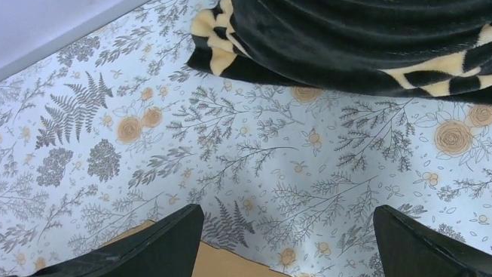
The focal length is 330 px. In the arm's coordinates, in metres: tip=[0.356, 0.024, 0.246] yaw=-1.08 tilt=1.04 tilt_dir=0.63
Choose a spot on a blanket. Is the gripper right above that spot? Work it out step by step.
Blanket: pixel (484, 46)
Where the gripper would land: (339, 218)
Gap right in the picture ≈ 0.142 m
Gap up in the picture ≈ 0.151 m
Picture right, in the arm's axes = (cos(yaw), sin(yaw)) = (cos(-1.08), sin(-1.08)) = (0.471, -0.882)
Picture up, in the arm's axes = (-sin(yaw), cos(yaw)) = (0.882, 0.471)
Move = gap right * picture right + gap up * picture up = 0.142 * (0.471, -0.882) + 0.151 * (0.882, 0.471) = (0.200, -0.054) m
Goal = tip + move = (0.356, 0.024) + (0.200, -0.054) = (0.556, -0.030) m
Length of the move = sqrt(0.200^2 + (-0.054)^2) = 0.207 m
Lined up (within 0.02 m)? 0.207 >= 0.02, so no
